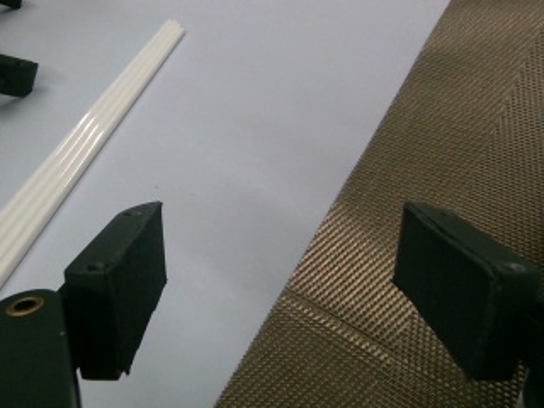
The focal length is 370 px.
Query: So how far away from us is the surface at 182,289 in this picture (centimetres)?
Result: About 16.6 centimetres.
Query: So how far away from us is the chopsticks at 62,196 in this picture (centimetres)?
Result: About 19.0 centimetres.
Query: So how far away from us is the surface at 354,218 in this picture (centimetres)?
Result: About 17.2 centimetres.
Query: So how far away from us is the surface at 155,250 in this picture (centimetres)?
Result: About 9.3 centimetres.
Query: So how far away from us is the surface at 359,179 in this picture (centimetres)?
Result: About 18.0 centimetres.
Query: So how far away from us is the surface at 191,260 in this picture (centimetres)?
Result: About 17.1 centimetres.
